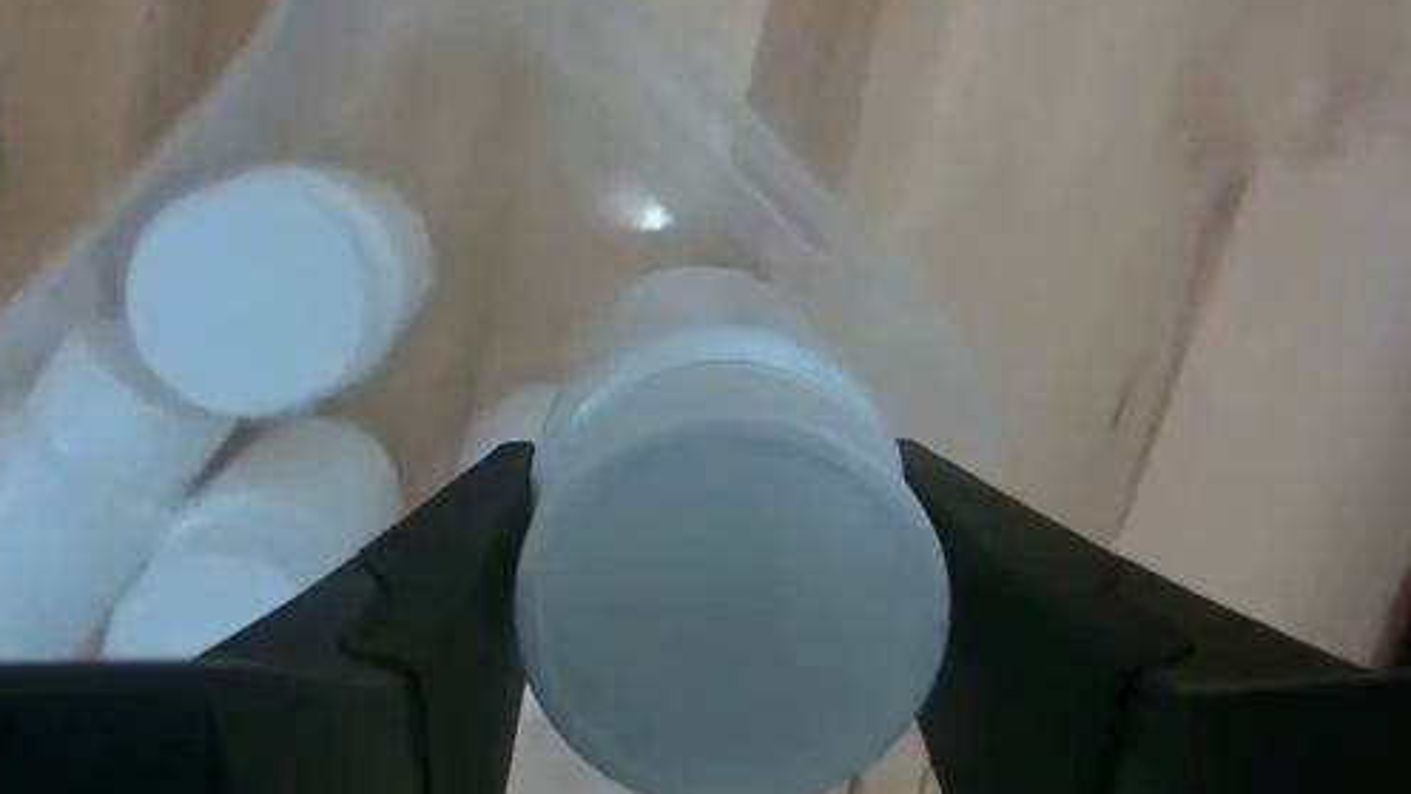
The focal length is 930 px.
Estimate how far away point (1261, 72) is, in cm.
22.7
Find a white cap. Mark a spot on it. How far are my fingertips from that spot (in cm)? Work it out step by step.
Where the fingertips would meet: pixel (709, 477), depth ≈ 10.9 cm
White cap: pixel (112, 422), depth ≈ 17.0 cm
Forward = object depth - fingertip depth = 17.0 - 10.9 = 6.1 cm
Right of the fingertips ≈ -10.4 cm
Down from the fingertips ≈ 0.0 cm
Distance = √(forward² + right² + down²) = √(6.1² + (-10.4)² + 0.0²) = 12.1 cm
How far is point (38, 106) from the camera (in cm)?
19.7
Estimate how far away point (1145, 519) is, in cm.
24.5
